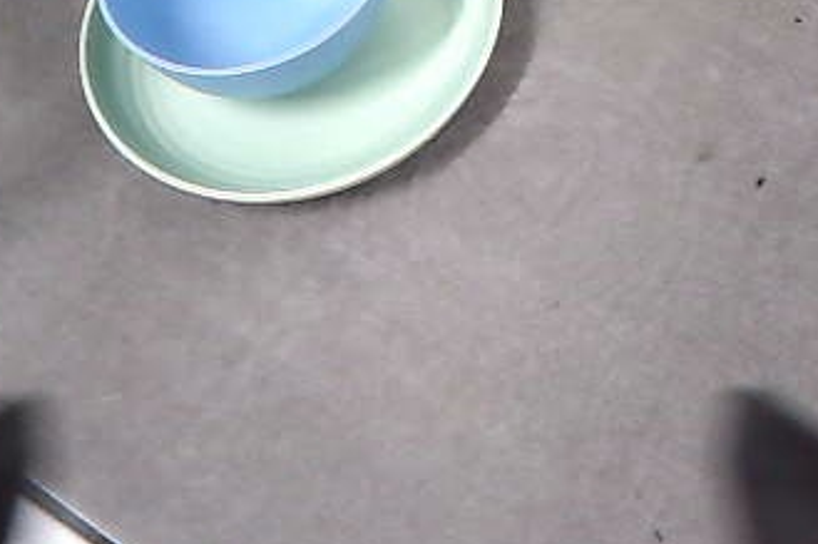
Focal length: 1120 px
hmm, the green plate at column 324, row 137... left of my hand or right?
Left
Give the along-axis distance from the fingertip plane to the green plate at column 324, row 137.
14.3 in
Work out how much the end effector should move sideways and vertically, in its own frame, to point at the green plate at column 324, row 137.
Left by 1.0 in and down by 3.9 in
